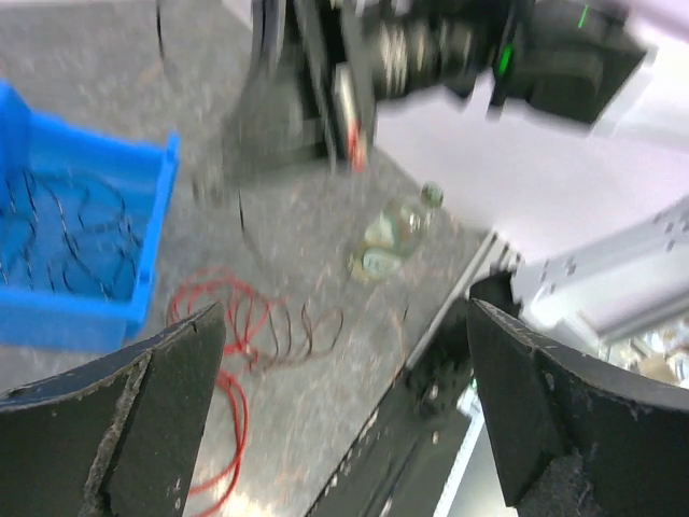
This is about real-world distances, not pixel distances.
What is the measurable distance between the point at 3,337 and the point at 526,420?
16.03 inches

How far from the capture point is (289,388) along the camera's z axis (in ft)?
1.481

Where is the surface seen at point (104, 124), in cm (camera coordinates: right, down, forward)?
(-30.6, -16.8, 52.0)

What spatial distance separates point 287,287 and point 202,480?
228 millimetres

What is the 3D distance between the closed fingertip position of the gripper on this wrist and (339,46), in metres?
0.149

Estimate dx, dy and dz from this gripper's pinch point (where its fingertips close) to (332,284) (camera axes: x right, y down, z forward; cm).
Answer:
(-2.3, 1.4, 40.5)

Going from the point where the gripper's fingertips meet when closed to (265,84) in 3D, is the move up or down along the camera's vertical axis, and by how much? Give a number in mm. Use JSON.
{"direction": "up", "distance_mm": 112}

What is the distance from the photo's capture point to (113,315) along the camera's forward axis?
301 millimetres

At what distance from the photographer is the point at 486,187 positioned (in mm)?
766

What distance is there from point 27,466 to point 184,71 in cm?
69.5

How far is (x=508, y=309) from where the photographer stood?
1.507 feet

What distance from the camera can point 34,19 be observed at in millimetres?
557

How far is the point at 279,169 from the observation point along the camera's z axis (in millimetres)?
237

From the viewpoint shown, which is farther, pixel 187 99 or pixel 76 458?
pixel 187 99

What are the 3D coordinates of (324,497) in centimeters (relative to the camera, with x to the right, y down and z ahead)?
(-2.6, 23.1, 40.8)

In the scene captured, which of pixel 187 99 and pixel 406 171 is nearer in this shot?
pixel 187 99

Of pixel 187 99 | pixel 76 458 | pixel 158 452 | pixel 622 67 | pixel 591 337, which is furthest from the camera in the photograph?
pixel 591 337

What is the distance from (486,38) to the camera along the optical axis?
0.259 meters

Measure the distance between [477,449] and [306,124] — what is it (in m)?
0.462

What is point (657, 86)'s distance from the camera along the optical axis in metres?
0.256

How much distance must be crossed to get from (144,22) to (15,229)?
0.435 metres

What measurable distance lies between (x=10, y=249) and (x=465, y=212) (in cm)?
68.8

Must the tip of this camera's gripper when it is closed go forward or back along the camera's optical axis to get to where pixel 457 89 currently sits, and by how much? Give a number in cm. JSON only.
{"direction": "forward", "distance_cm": 13.2}

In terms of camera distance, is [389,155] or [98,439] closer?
[98,439]

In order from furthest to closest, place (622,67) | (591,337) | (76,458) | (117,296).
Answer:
(591,337) > (117,296) > (622,67) > (76,458)

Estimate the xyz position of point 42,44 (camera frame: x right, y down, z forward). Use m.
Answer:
(-0.399, -0.278, 0.540)

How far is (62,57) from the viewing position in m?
0.545
